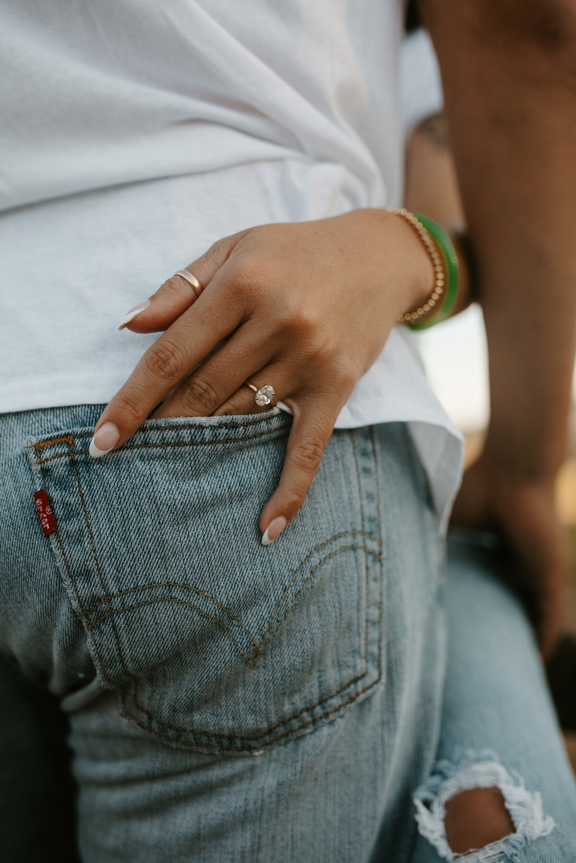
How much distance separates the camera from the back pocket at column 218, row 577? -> 23.4 centimetres
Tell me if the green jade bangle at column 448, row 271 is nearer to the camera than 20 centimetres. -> no
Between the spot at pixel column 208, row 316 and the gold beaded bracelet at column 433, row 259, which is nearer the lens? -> the spot at pixel column 208, row 316
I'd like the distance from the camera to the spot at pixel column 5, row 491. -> 22.2 centimetres
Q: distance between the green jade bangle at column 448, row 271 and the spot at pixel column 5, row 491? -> 25.5 centimetres
